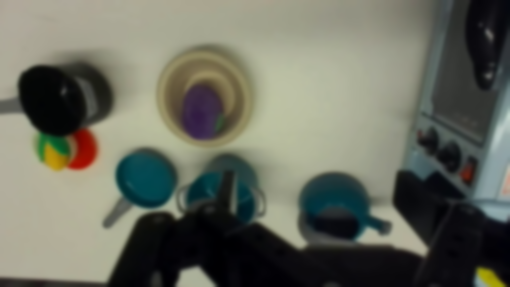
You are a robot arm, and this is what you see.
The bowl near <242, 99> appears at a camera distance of 47.2 centimeters.
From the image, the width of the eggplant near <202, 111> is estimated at 6.2 centimeters.
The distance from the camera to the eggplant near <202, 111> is 44.5 centimeters.
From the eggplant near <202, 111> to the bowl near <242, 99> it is 6.9 centimeters.
